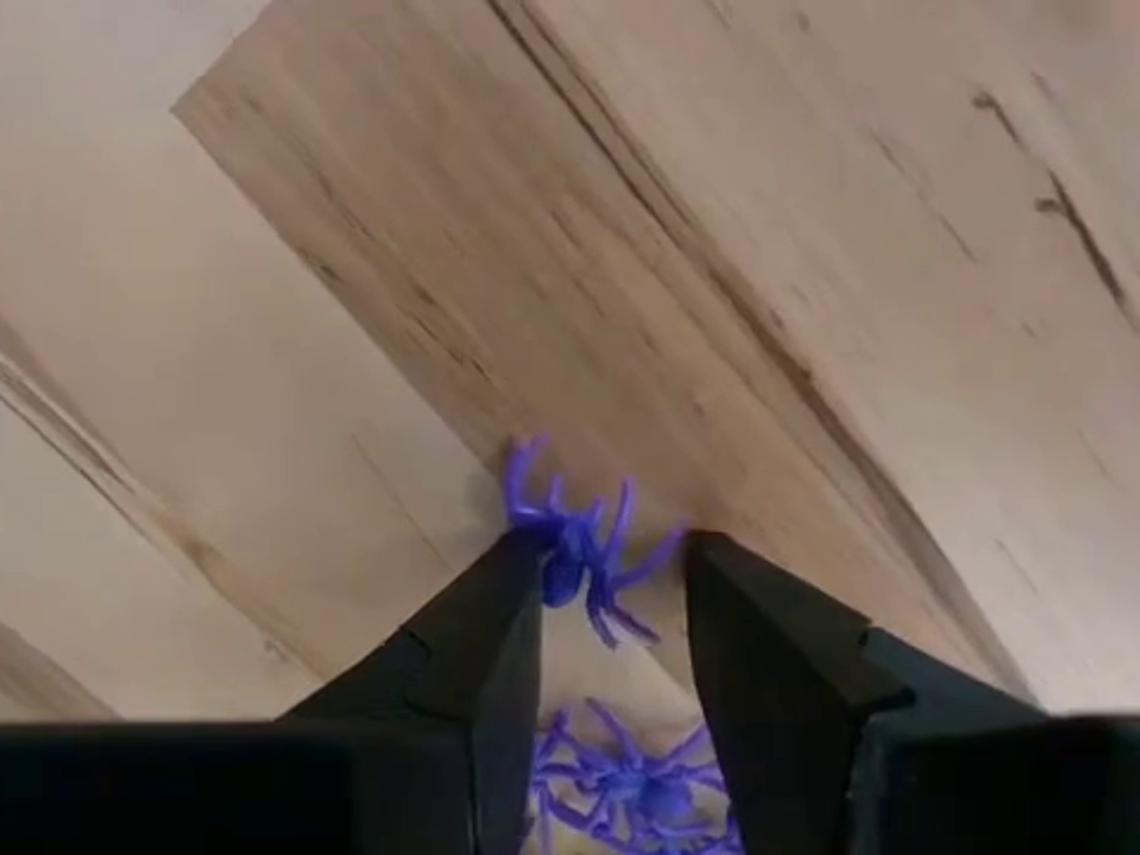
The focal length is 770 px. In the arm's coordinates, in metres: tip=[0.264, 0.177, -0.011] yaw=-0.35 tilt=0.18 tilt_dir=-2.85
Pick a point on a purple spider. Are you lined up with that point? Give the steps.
Purple spider: at (573, 545)
Where the gripper would land: (626, 557)
Gap right in the picture ≈ -0.007 m
Gap up in the picture ≈ 0.004 m
Picture right, in the arm's axes = (cos(yaw), sin(yaw)) = (cos(-0.35), sin(-0.35)) = (0.939, -0.343)
Picture up, in the arm's axes = (-sin(yaw), cos(yaw)) = (0.343, 0.939)
Move = gap right * picture right + gap up * picture up = -0.007 * (0.939, -0.343) + 0.004 * (0.343, 0.939) = (-0.005, 0.006) m
Goal = tip + move = (0.264, 0.177) + (-0.005, 0.006) = (0.259, 0.183) m
Length of the move = sqrt((-0.005)^2 + 0.006^2) = 0.008 m
Lined up (within 0.02 m)? 0.008 < 0.02, so yes
